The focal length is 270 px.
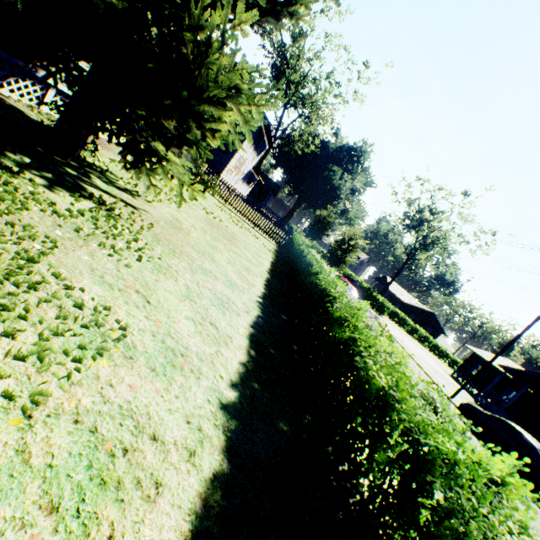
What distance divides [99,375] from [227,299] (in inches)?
150

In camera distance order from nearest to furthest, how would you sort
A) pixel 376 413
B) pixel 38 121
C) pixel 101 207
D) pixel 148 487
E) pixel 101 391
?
pixel 148 487
pixel 101 391
pixel 376 413
pixel 101 207
pixel 38 121

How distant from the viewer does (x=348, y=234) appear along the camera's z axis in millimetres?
21031

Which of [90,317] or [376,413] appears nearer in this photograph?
[376,413]

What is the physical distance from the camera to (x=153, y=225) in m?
6.98

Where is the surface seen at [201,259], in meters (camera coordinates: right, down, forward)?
(-1.90, -0.29, 7.45)

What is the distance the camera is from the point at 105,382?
2633mm

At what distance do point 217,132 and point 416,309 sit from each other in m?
62.8

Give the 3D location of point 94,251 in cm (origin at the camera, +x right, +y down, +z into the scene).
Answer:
(-281, -29, 433)

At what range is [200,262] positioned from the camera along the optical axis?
7.18 meters

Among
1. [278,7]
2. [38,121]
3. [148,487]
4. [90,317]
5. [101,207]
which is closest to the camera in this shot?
[148,487]

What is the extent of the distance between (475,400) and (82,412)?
37.0 meters

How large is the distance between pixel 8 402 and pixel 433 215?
159ft

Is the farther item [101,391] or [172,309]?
[172,309]

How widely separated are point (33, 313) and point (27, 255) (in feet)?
3.01

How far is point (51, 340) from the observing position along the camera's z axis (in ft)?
8.57

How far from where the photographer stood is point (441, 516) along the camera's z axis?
6.03 feet

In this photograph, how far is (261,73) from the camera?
773cm

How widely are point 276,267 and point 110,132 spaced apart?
9335 mm

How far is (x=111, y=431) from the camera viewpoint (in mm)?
2305

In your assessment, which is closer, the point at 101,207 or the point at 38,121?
the point at 101,207

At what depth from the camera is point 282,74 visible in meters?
42.0

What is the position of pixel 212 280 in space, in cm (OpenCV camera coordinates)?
(-144, 26, 671)
